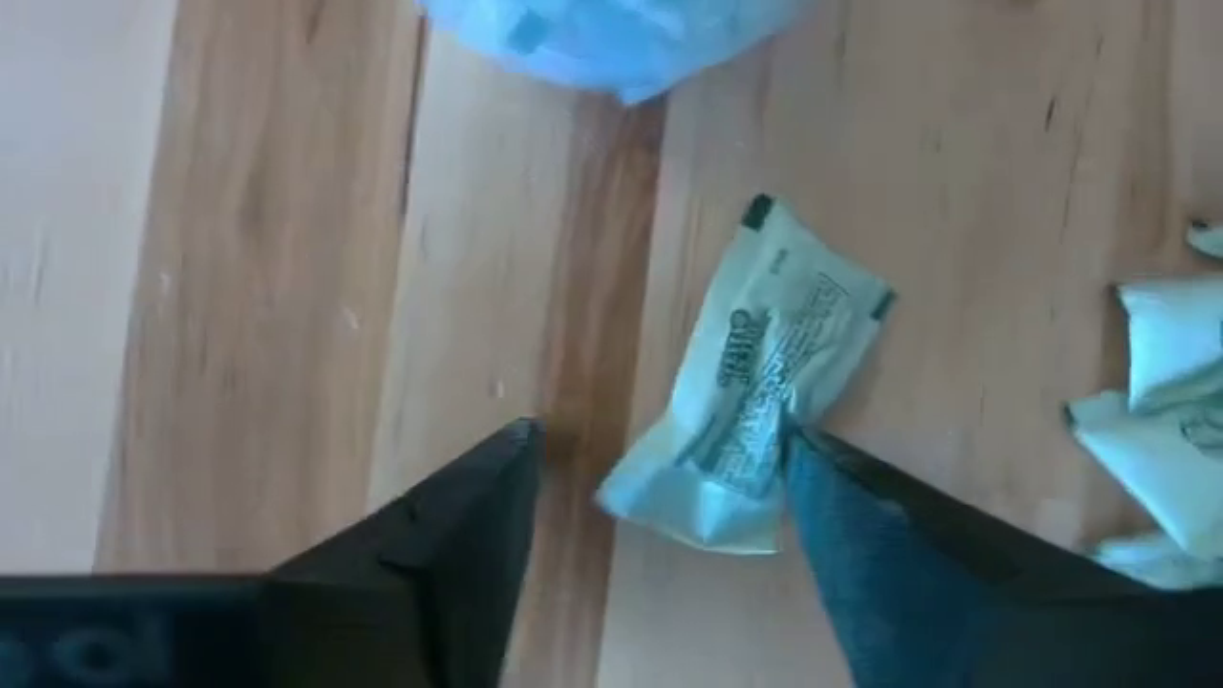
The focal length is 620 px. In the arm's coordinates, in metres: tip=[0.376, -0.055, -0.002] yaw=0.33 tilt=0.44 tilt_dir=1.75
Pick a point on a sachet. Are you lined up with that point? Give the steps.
Sachet: at (698, 501)
Spot straight below the gripper: (673, 458)
Gap right in the picture ≈ 0.003 m
Gap up in the picture ≈ -0.006 m
Picture right, in the arm's axes = (cos(yaw), sin(yaw)) = (cos(0.33), sin(0.33)) = (0.946, 0.324)
Picture up, in the arm's axes = (-sin(yaw), cos(yaw)) = (-0.324, 0.946)
Move = gap right × picture right + gap up × picture up = 0.003 × (0.946, 0.324) + (-0.006) × (-0.324, 0.946) = (0.005, -0.005) m
Target = tip + move = (0.376, -0.055) + (0.005, -0.005) = (0.381, -0.060) m
Distance to move = √(0.005² + (-0.005)²) = 0.007 m
Lined up (within 0.02 m)? 0.007 < 0.02, so yes
